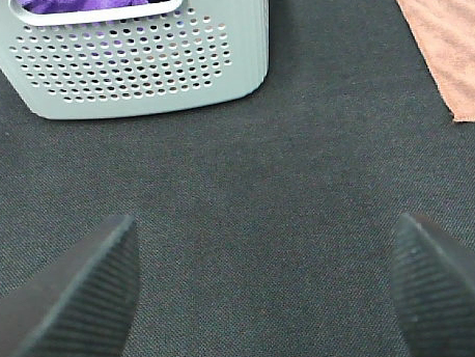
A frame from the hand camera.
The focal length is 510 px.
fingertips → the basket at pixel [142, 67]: 13.1 inches
